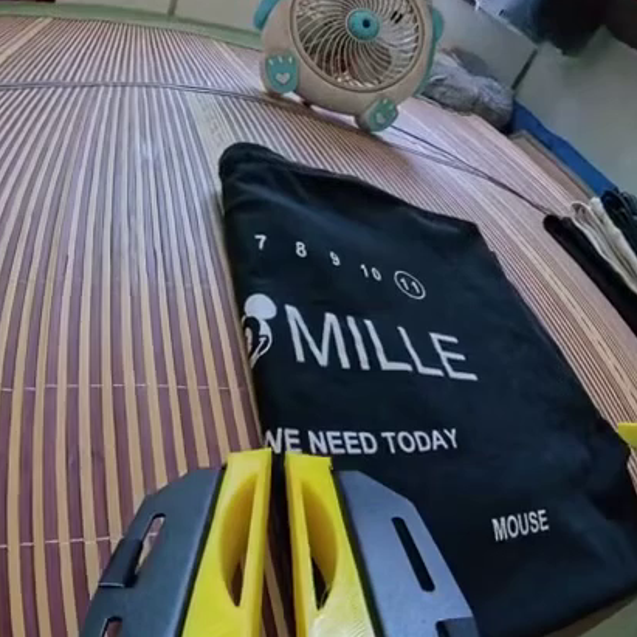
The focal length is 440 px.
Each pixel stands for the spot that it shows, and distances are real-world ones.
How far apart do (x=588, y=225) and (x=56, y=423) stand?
100.6 cm

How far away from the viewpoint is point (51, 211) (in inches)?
12.90

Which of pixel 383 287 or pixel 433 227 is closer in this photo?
pixel 383 287

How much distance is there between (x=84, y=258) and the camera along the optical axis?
0.298m

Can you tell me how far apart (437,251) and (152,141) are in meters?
0.336

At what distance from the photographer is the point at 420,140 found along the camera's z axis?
3.387 feet

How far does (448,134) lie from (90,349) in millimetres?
1281

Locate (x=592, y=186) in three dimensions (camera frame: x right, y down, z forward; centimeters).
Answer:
(109.6, -59.7, 163.0)

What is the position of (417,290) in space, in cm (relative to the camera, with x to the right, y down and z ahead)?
(9.3, -2.9, 42.0)

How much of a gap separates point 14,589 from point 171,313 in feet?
0.644

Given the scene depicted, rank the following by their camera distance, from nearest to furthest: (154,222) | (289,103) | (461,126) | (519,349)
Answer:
(154,222) < (519,349) < (289,103) < (461,126)

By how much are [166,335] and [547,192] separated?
1.362m

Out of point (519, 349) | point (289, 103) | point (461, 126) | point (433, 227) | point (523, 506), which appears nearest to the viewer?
point (523, 506)

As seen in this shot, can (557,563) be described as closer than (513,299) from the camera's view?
Yes

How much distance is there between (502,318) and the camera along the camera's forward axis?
1.463 feet

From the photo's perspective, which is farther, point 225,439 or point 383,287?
point 383,287

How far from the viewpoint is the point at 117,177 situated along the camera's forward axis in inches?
15.54

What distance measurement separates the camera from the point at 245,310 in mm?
299

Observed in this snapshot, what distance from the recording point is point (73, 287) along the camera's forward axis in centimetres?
27.4

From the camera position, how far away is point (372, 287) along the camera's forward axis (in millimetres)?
383

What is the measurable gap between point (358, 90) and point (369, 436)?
789 mm

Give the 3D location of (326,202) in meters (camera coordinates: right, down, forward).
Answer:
(0.009, -0.114, 0.434)

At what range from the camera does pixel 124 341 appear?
0.257m
